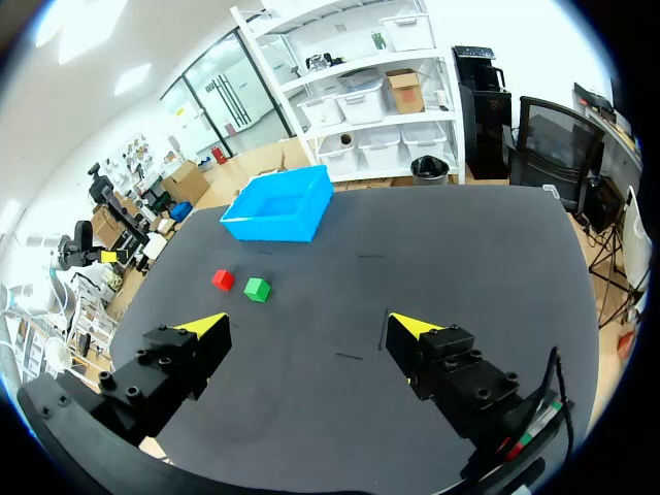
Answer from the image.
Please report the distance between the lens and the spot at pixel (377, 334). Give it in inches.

10 in.

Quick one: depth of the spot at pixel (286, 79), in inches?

106 in.

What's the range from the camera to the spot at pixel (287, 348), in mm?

285 mm.

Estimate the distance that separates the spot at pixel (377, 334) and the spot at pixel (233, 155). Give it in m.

4.35 m.

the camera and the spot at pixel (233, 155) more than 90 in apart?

Yes.

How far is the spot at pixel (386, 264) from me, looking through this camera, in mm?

319 mm.

